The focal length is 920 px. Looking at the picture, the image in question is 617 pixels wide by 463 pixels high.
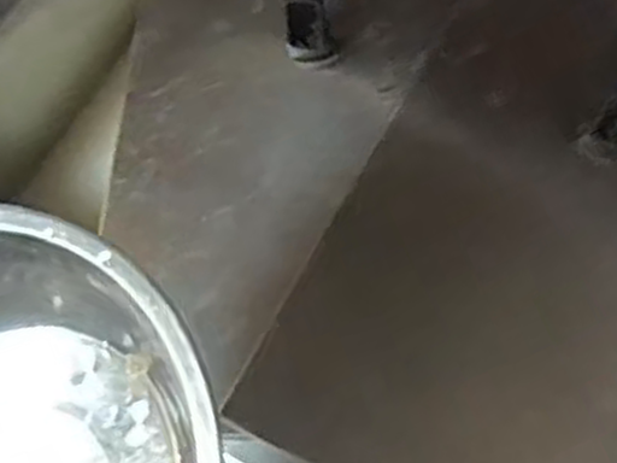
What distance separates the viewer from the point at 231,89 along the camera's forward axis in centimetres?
57.7

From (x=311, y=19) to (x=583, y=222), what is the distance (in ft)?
0.665

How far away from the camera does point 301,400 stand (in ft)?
1.644

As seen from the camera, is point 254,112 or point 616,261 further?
point 254,112

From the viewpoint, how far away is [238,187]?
22.14 inches

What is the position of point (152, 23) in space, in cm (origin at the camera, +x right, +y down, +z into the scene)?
(-9.8, -13.3, 59.9)

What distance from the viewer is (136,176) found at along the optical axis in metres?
0.568

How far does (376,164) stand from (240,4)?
152mm

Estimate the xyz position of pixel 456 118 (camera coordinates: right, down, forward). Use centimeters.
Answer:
(8.4, -6.4, 51.8)

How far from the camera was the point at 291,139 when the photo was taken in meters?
0.565

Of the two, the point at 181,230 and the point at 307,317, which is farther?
the point at 181,230

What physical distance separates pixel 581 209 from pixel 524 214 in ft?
0.109

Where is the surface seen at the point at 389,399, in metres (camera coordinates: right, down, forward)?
(0.044, 0.089, 0.500)

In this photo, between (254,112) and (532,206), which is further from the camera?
(254,112)

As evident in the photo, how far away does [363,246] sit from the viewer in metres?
0.507

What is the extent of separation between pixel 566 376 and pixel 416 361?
82mm

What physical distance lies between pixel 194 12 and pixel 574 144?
0.254 meters

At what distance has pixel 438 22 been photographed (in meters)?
0.569

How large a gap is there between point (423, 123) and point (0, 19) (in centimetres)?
31.9

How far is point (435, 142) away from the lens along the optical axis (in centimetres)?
51.4

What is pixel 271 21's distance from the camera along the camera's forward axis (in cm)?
57.9
